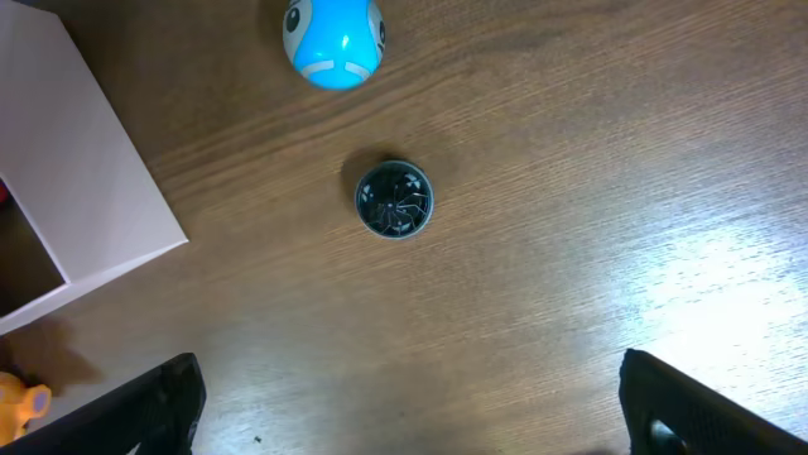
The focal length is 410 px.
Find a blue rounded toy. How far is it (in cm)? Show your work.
Location: (332, 27)
Endpoints: (284, 44), (384, 44)
Apparent span = 384 - 284 = 100 px
Real span ≈ 5.7 cm
Depth = focal length × real span / apparent span = 410 × 5.7 / 100 = 23.4 cm
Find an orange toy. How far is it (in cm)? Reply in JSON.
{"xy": [23, 402], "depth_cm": 36.1}
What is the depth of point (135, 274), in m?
0.337
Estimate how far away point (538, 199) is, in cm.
28.1
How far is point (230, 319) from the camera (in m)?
0.333
